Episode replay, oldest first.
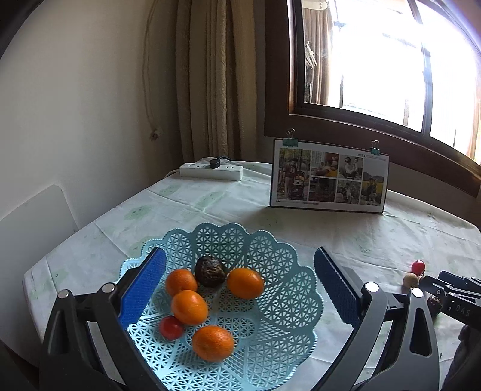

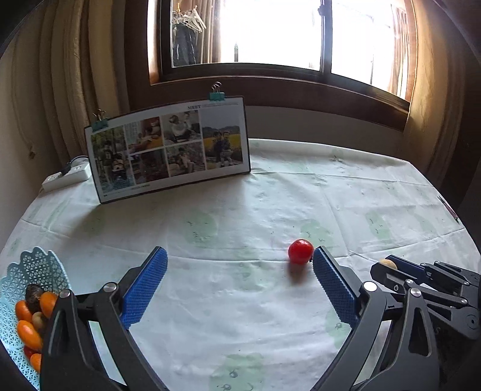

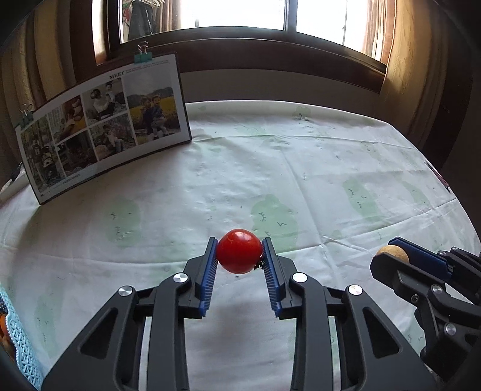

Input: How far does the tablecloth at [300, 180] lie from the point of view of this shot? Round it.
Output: Somewhere near 8 in.
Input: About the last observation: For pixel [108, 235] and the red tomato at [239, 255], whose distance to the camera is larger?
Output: Pixel [108, 235] is farther.
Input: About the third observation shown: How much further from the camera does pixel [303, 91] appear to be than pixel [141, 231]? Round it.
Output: Estimated 16 in.
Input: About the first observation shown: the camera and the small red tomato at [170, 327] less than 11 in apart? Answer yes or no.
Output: Yes
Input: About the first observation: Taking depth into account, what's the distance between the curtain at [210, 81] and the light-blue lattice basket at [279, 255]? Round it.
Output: Best guess: 29 in.
